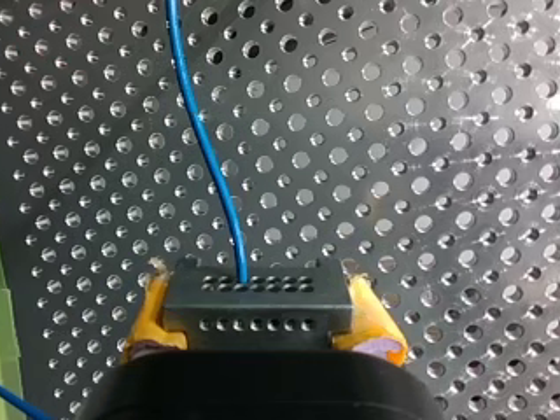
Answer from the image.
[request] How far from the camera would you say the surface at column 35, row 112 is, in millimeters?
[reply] 304
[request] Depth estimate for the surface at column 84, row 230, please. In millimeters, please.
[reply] 310
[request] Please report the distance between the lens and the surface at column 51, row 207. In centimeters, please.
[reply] 31.2
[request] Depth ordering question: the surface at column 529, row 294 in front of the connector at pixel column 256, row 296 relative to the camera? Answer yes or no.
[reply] No
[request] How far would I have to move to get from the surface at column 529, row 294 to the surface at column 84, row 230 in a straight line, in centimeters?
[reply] 24.8
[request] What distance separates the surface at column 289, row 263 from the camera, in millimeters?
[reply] 294
